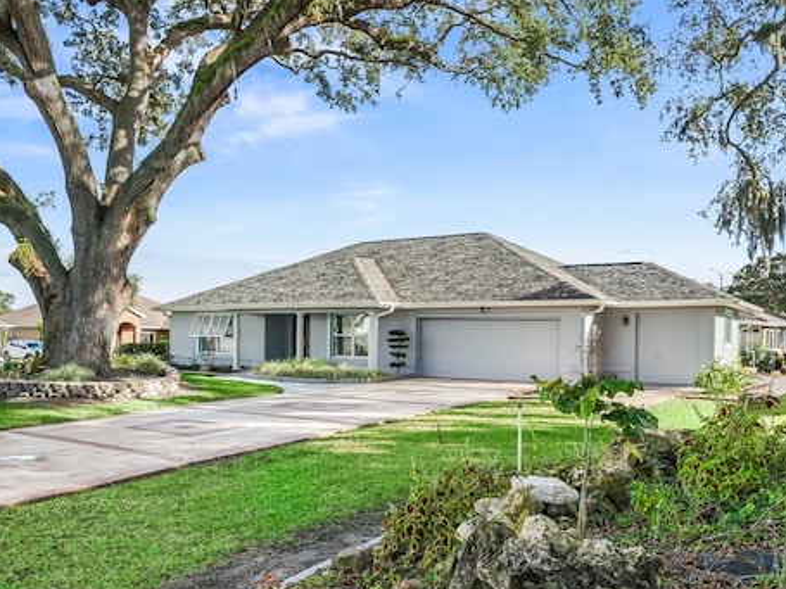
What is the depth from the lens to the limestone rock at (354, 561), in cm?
413.7
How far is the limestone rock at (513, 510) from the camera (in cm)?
350.2
